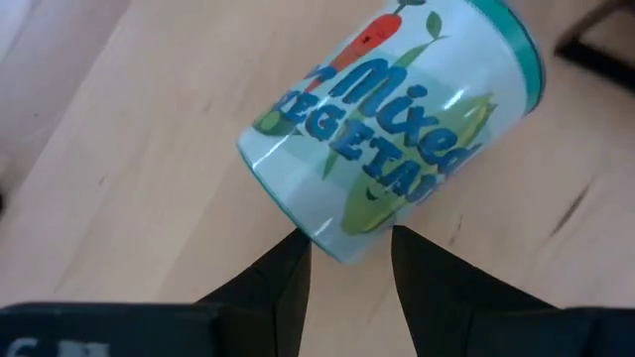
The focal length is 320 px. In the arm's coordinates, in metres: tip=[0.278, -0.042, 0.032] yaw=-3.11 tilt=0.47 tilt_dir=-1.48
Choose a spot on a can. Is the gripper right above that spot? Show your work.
Can: pixel (429, 83)
Going straight down, the gripper lands at: (344, 232)
Offset right in the image ≈ 0.017 m
Offset up in the image ≈ 0.037 m
Image right, in the arm's axes = (cos(yaw), sin(yaw)) = (cos(-3.11), sin(-3.11)) = (-1.000, -0.032)
Image up, in the arm's axes = (-sin(yaw), cos(yaw)) = (0.032, -1.000)
Move = offset right × image right + offset up × image up = 0.017 × (-1.000, -0.032) + 0.037 × (0.032, -1.000) = (-0.016, -0.038) m
Goal = tip + move = (0.278, -0.042) + (-0.016, -0.038) = (0.262, -0.080) m
Distance to move = √((-0.016)² + (-0.038)²) = 0.041 m
Lined up (within 0.02 m)? 0.041 ≥ 0.02, so no
